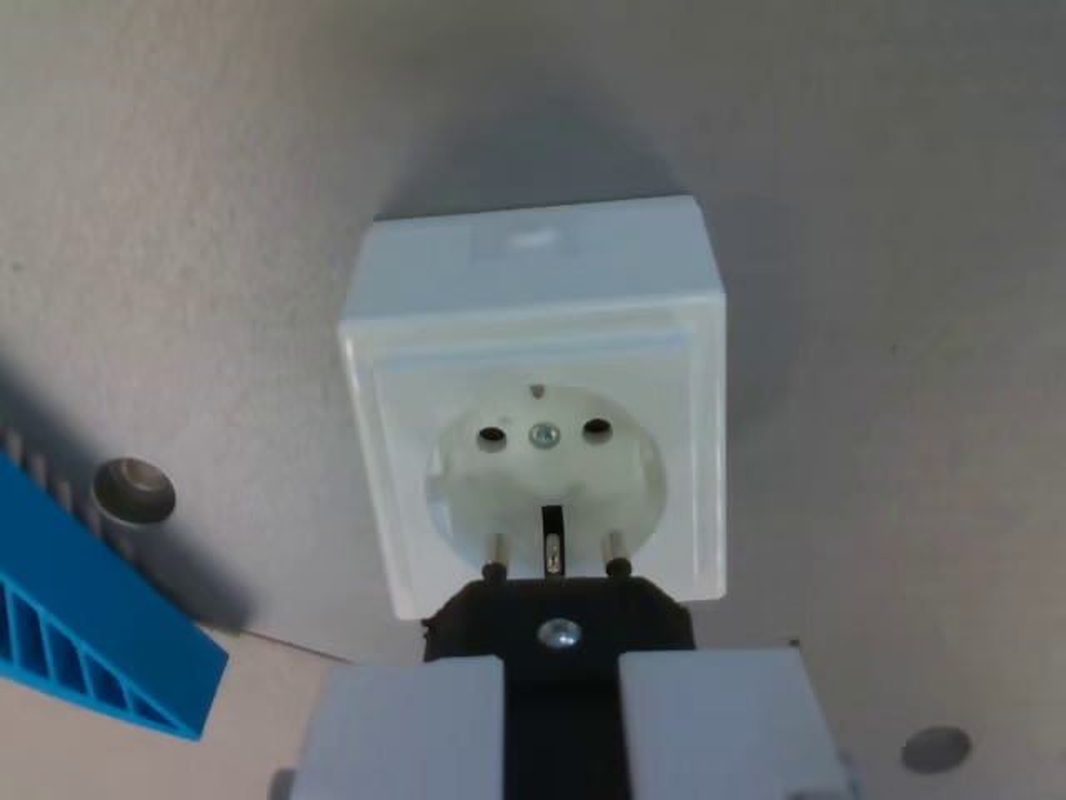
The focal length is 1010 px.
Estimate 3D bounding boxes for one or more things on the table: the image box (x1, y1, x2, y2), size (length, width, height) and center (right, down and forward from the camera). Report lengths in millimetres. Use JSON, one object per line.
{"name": "white power socket", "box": [340, 197, 726, 618], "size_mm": [59, 58, 49], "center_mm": [2, -1, 186]}

